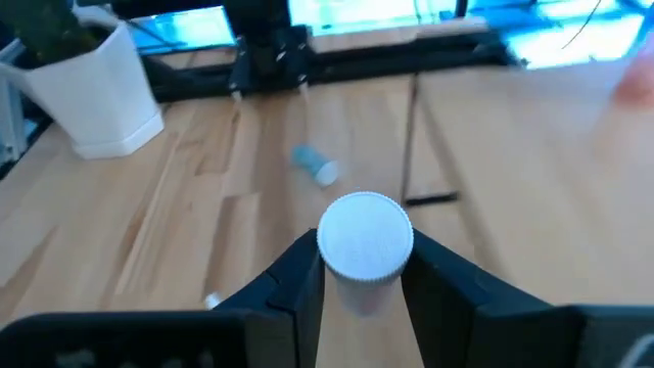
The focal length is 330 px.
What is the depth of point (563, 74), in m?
0.484
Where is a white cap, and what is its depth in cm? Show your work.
Position in the image: (364, 226)
Edge pixels: (318, 237), (413, 237)
Apparent span = 413 - 318 = 95 px
Actual span ~ 2.5 cm
Distance = focal length * actual span / apparent span = 330 * 2.5 / 95 = 8.7 cm
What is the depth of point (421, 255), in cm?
8.4
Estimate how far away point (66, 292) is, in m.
0.317
